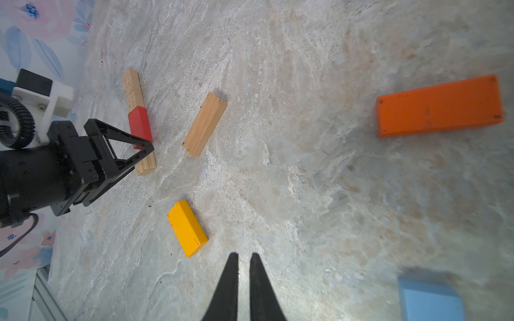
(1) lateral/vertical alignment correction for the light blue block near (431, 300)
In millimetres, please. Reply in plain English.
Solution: Needs 124mm right and 44mm down to point at the light blue block near (431, 300).
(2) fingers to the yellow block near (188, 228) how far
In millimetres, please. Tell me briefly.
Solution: About 150mm from the yellow block near (188, 228).
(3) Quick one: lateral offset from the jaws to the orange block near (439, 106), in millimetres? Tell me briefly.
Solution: Should be 136mm right.
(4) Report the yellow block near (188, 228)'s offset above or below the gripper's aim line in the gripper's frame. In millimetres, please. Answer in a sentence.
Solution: The gripper's vertical error to the yellow block near (188, 228), expressed in its own frame, is 82mm down.
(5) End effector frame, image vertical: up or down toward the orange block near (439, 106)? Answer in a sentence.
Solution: Shift up.
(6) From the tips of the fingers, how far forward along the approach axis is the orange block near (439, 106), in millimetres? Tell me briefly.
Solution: Roughly 68mm.
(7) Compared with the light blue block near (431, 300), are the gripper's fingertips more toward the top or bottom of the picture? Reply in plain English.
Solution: The gripper's fingertips are closer to the top edge than the light blue block near (431, 300).
